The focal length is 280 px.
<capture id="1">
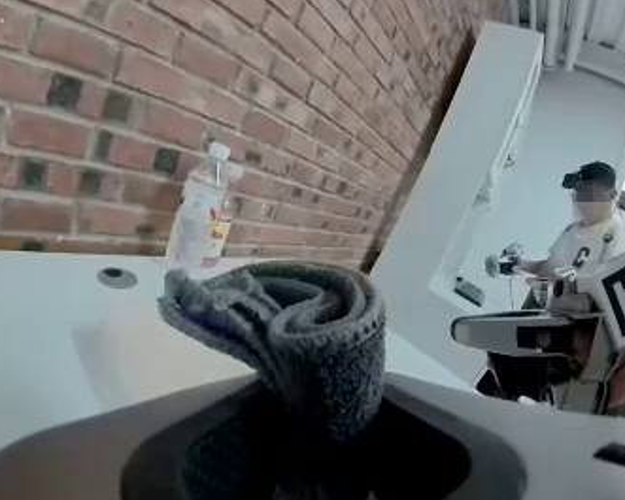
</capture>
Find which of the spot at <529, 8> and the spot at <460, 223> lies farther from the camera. spot at <529, 8>
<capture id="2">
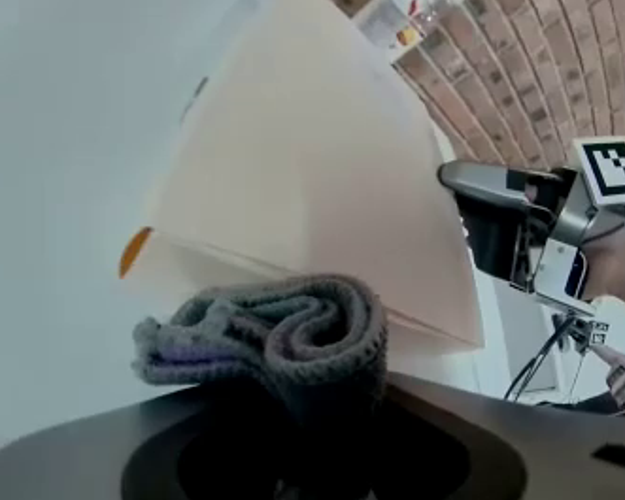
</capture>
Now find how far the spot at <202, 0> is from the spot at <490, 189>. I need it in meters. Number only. 0.336
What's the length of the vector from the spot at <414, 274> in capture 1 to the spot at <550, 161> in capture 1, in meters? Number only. 1.641
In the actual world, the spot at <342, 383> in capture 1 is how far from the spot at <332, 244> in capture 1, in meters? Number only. 0.931
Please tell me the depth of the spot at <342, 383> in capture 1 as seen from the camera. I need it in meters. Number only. 0.070
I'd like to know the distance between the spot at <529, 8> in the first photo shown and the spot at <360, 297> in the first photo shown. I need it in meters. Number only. 2.386
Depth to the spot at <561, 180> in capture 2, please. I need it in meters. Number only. 0.191
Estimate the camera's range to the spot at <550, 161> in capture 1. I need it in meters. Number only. 1.686
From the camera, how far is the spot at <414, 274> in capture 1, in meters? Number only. 1.121
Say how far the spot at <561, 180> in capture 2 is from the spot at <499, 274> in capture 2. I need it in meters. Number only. 0.111
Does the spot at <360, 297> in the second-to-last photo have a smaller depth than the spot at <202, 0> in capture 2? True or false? true
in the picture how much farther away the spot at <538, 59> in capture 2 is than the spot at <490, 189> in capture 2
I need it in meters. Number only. 0.233
